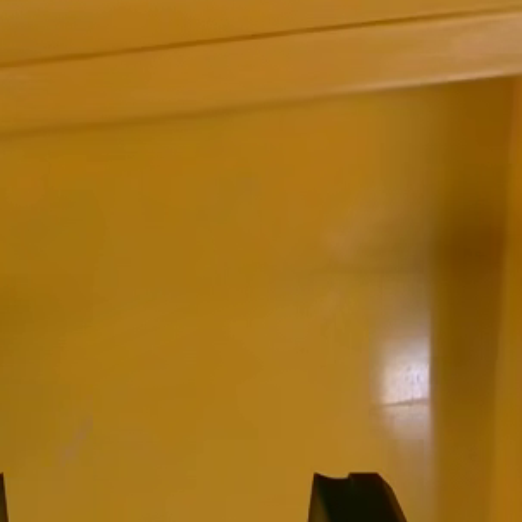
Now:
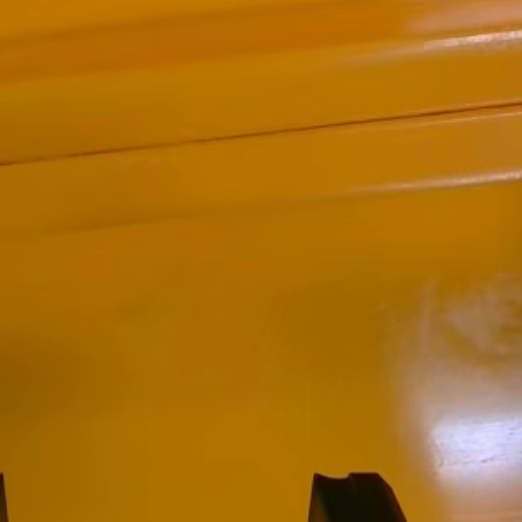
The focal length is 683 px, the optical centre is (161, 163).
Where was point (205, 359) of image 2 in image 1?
[110, 276]
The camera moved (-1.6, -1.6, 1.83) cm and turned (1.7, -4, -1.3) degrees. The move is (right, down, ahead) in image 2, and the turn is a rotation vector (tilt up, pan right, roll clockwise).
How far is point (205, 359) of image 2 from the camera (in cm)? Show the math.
Match in image 1: (110, 276)
Lens distortion: small
Corrected for the turn = (110, 276) rotated by (-1.7, 4, 1.3) degrees = (155, 296)
Disparity in y = 296 - 359 = -63 px
Pixels from centre = 296 - 163 = 133 px
Depth = (focal length × move down - pixels from centre × move ahead) / disparity = (683 × (-1.6) - 133 × 1.83) / (-63) = (-1092.8 - 243.39) / (-63) = -1336.19 / (-63) = 21.2 cm
